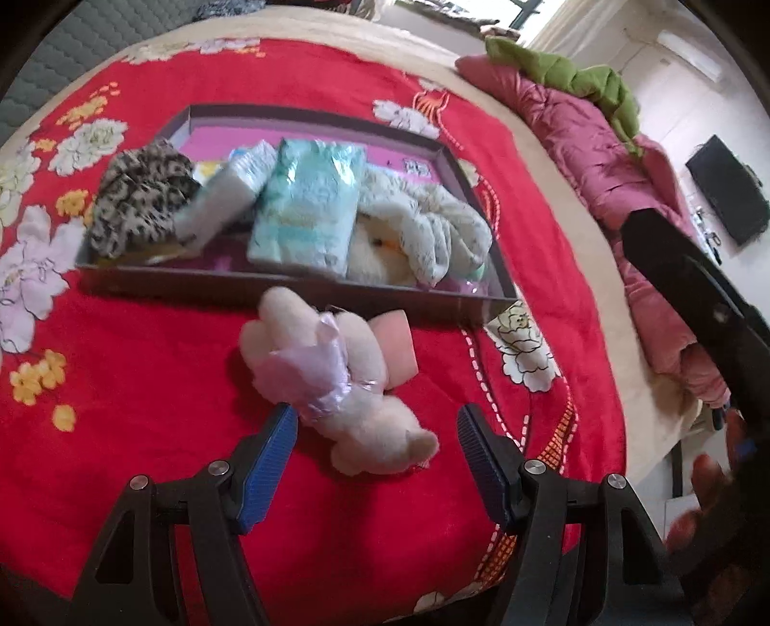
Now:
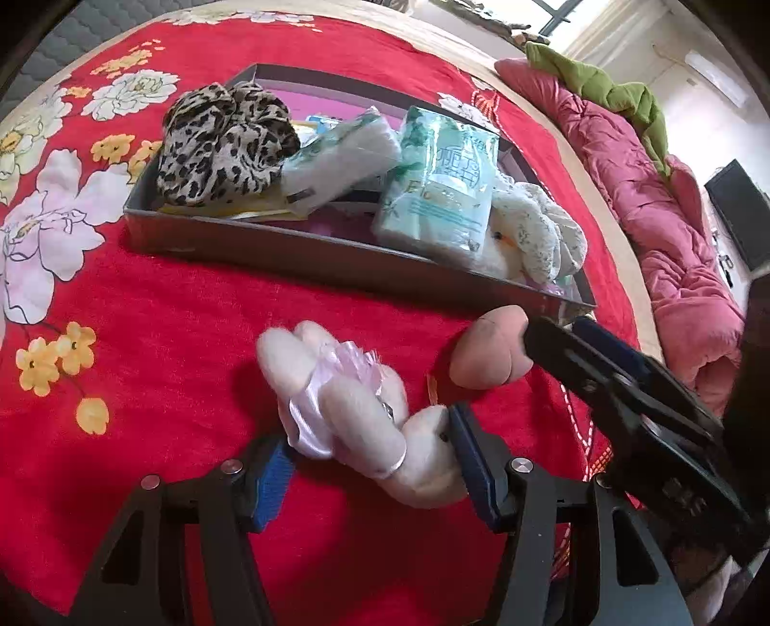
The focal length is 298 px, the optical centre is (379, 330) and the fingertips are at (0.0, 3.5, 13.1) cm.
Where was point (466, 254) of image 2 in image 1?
[324, 269]
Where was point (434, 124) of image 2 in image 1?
[298, 153]
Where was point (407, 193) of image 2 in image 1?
[266, 223]
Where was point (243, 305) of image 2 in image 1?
[164, 330]
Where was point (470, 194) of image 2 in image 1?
[327, 212]
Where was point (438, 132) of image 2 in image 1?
[300, 160]
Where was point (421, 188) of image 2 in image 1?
[278, 216]
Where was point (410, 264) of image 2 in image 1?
[278, 283]
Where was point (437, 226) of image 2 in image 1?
[294, 248]
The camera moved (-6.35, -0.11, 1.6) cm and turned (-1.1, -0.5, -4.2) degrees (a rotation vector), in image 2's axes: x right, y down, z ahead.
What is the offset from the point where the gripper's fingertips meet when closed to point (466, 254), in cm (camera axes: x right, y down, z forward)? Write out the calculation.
In image 1: (324, 269)
Lens distortion: small
Corrected for the turn = (324, 269) rotated by (1.1, 0.5, 4.2) degrees = (331, 259)
Shift in x = 331 - 466 = -135 px
Pixels from centre = 331 - 379 = -48 px
Depth = (focal length * move right - pixels from centre * move ahead) / shift = (298 * (-6.35) - (-48) * 1.6) / (-135) = (-1892.3 - (-76.8)) / (-135) = -1815.5 / (-135) = 13.4 cm
Right of the camera ≈ 4.1 cm
Down from the camera ≈ -3.6 cm
Offset = (right, down, depth) - fingertips = (4.1, -3.6, 13.4) - (0.0, 3.5, 13.1) = (4.1, -7.1, 0.3) cm
Would the fingertips close on that exact spot? no
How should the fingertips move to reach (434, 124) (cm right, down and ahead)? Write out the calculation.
In image 1: (298, 153)
Lens distortion: too large to triangulate
Estimated depth ≈ 12.1 cm
Right of the camera ≈ 2.7 cm
Down from the camera ≈ -10.2 cm
Offset = (right, down, depth) - fingertips = (2.7, -10.2, 12.1) - (0.0, 3.5, 13.1) = (2.7, -13.7, -1.0) cm
Would the fingertips close on that exact spot? no
